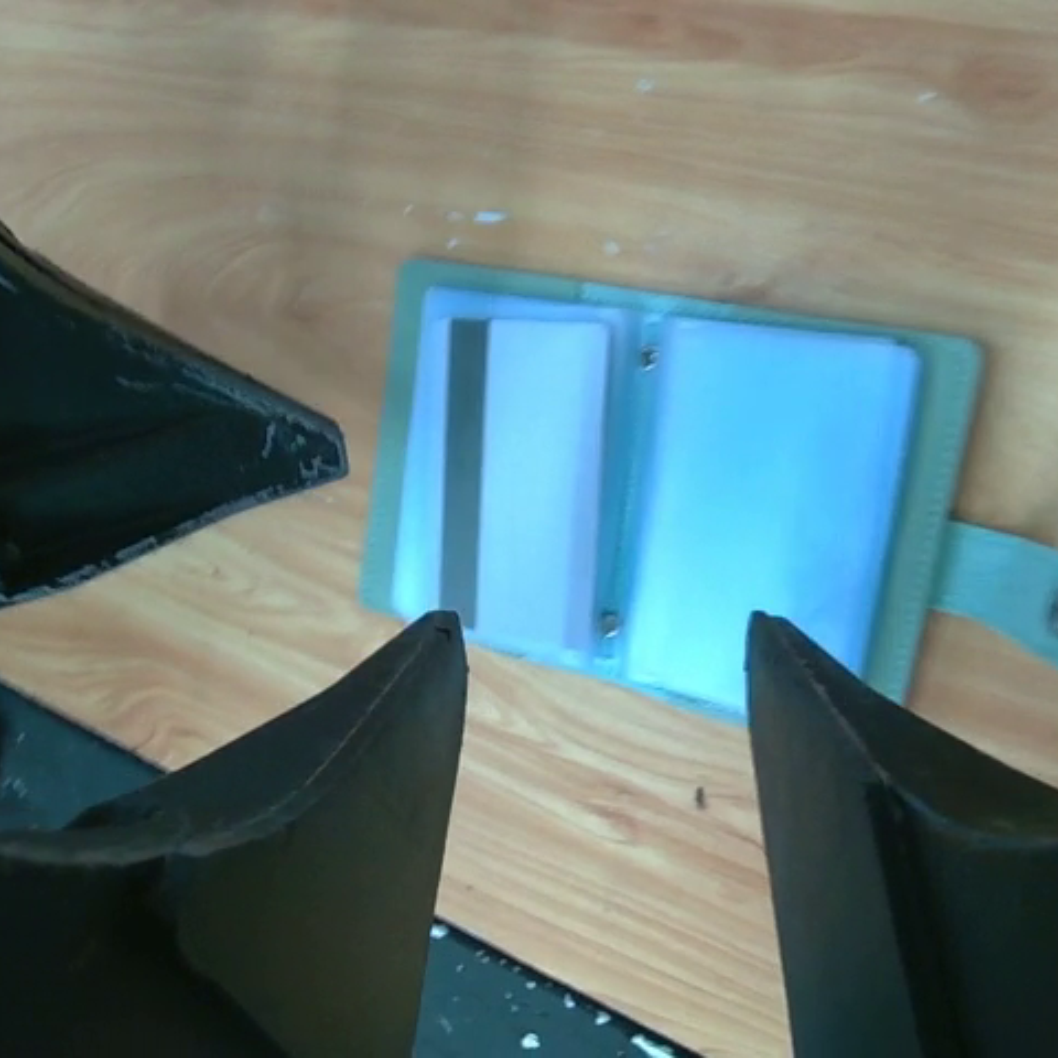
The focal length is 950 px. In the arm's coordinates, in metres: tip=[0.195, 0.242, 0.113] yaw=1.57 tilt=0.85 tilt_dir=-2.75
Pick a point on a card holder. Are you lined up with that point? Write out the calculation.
Card holder: at (671, 461)
Where the gripper would land if it went straight down: (736, 559)
Gap right in the image ≈ -0.016 m
Gap up in the image ≈ 0.024 m
Image right, in the arm's axes = (cos(yaw), sin(yaw)) = (cos(1.57), sin(1.57)) = (0.001, 1.000)
Image up, in the arm's axes = (-sin(yaw), cos(yaw)) = (-1.000, 0.001)
Move = gap right × image right + gap up × image up = -0.016 × (0.001, 1.000) + 0.024 × (-1.000, 0.001) = (-0.024, -0.016) m
New position = tip + move = (0.195, 0.242) + (-0.024, -0.016) = (0.171, 0.226) m
Distance to move = √((-0.024)² + (-0.016)²) = 0.029 m
Lined up (within 0.02 m)? 0.029 ≥ 0.02, so no
